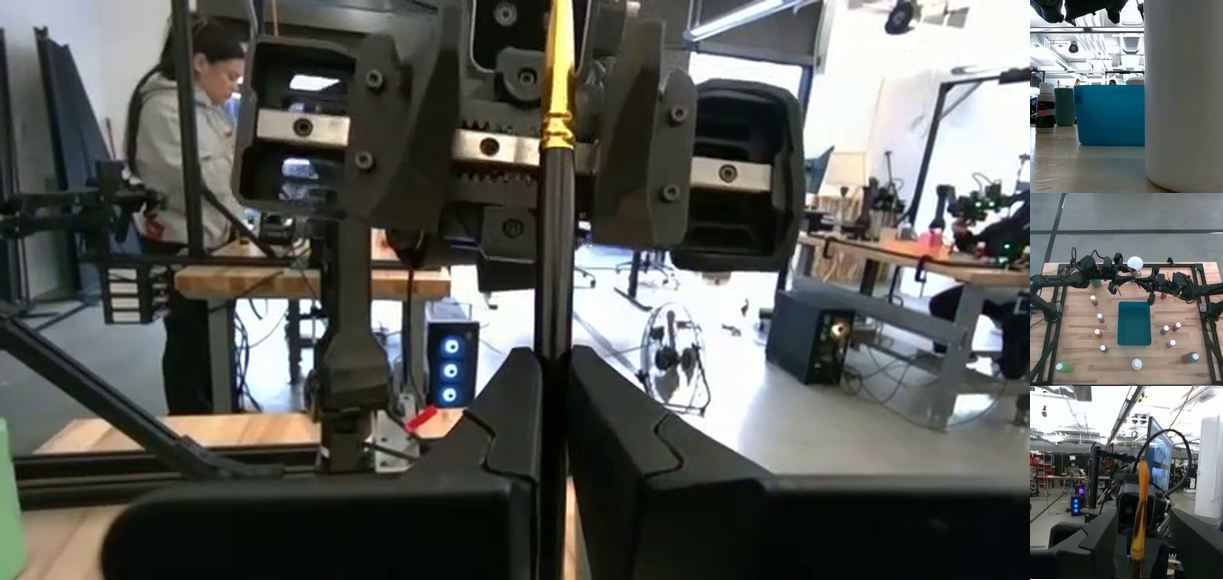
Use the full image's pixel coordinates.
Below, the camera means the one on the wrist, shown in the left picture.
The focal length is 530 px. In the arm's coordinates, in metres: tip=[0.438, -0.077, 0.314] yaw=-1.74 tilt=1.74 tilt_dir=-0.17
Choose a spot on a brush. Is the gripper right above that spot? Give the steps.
Brush: pixel (554, 242)
Going straight down, the gripper lands at: (560, 375)
Error right in the picture: about -0.003 m
Error up in the picture: about -0.001 m
Picture right, in the arm's axes = (cos(yaw), sin(yaw)) = (cos(-1.74), sin(-1.74)) = (-0.168, -0.986)
Picture up, in the arm's axes = (-sin(yaw), cos(yaw)) = (0.986, -0.168)
Move = error right * picture right + error up * picture up = -0.003 * (-0.168, -0.986) + (-0.001) * (0.986, -0.168) = (0.000, 0.003) m
New position = tip + move = (0.438, -0.077) + (0.000, 0.003) = (0.438, -0.074) m
Distance to move = sqrt(0.000^2 + 0.003^2) = 0.003 m
Lined up (within 0.02 m)? 0.003 < 0.02, so yes
